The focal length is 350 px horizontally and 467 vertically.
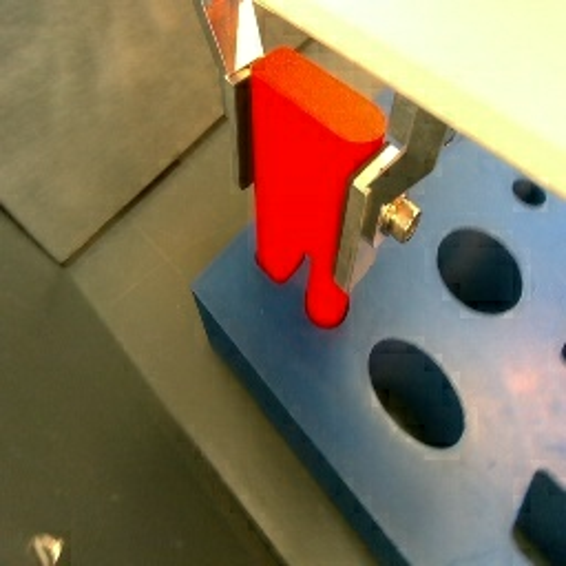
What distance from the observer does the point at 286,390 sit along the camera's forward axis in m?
0.157

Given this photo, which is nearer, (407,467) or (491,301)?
(407,467)

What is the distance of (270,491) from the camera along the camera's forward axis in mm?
183

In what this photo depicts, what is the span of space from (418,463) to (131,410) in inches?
5.19

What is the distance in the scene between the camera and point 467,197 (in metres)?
0.201

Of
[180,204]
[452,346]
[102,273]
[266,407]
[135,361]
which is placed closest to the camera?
[452,346]

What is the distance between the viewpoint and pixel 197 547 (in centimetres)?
12.4

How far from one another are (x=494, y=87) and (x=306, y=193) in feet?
0.249

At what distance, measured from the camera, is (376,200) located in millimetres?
108

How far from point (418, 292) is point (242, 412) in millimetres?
110

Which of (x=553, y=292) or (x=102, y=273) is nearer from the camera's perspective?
(x=553, y=292)

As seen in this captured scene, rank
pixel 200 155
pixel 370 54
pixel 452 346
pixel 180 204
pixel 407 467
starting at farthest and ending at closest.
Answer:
1. pixel 200 155
2. pixel 180 204
3. pixel 452 346
4. pixel 407 467
5. pixel 370 54

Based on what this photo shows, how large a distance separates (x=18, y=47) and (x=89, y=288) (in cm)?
13.1

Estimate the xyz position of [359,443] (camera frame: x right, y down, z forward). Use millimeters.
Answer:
(35, 50, 145)

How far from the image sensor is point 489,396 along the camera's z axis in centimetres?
15.1

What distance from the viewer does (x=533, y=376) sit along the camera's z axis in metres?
0.154

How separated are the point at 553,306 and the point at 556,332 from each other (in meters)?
0.011

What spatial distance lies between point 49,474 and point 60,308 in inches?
4.67

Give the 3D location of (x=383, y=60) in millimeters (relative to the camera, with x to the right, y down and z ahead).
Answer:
(23, -36, 73)

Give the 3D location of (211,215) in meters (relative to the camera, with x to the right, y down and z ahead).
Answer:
(-0.051, -0.041, 0.273)

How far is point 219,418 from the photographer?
20.2cm

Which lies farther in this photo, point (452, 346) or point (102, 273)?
point (102, 273)

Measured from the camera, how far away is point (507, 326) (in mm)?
165
